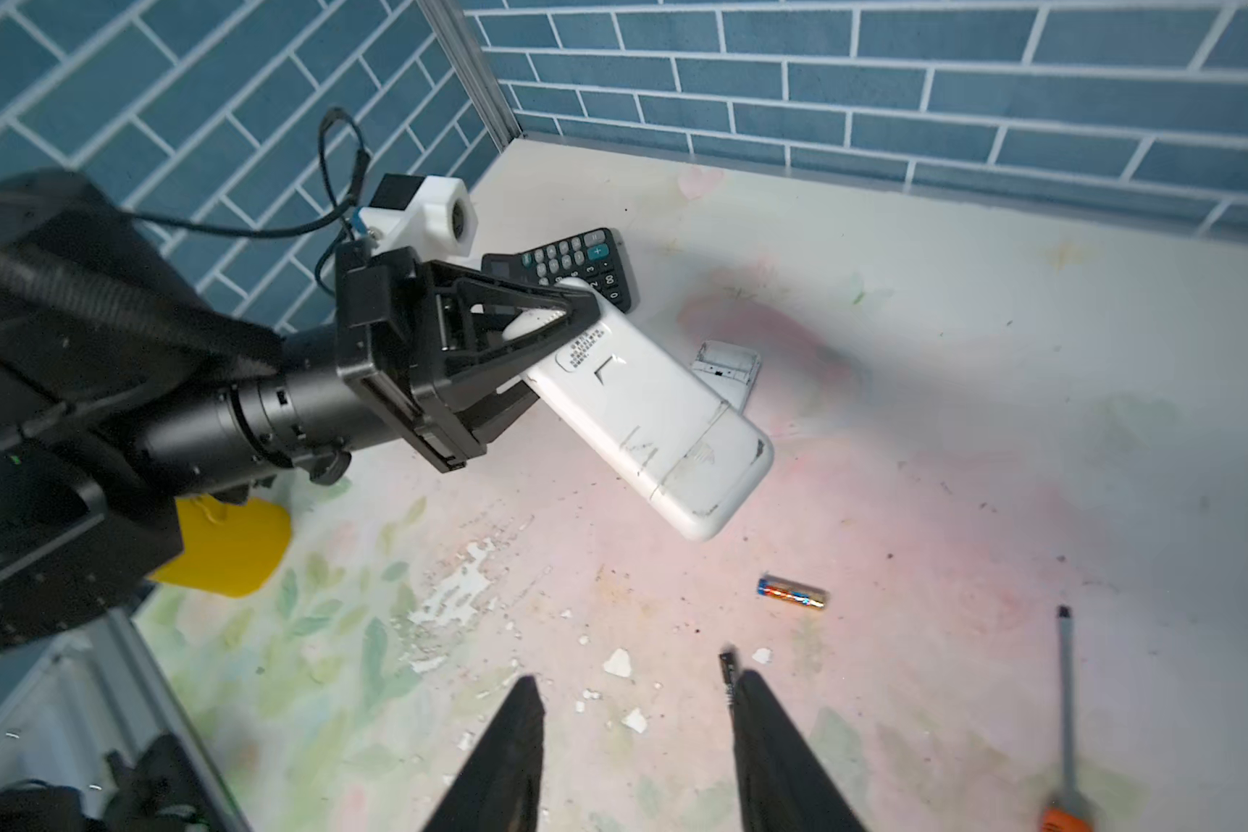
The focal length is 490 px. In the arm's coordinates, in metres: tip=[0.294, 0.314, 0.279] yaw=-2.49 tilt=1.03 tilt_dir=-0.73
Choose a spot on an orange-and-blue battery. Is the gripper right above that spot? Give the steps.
Orange-and-blue battery: pixel (791, 594)
Where the gripper would land: (751, 719)
Error right in the image ~ 0.036 m
Error up in the image ~ 0.069 m
Image right, in the arm's axes = (cos(yaw), sin(yaw)) = (cos(-2.49), sin(-2.49)) = (-0.795, -0.606)
Image up, in the arm's axes = (-sin(yaw), cos(yaw)) = (0.606, -0.795)
Move = error right * image right + error up * image up = 0.036 * (-0.795, -0.606) + 0.069 * (0.606, -0.795) = (0.013, -0.077) m
Target = tip + move = (0.294, 0.314) + (0.013, -0.077) = (0.307, 0.237) m
Distance to move = sqrt(0.013**2 + (-0.077)**2) = 0.078 m
Lined up (within 0.02 m)? 0.078 >= 0.02, so no
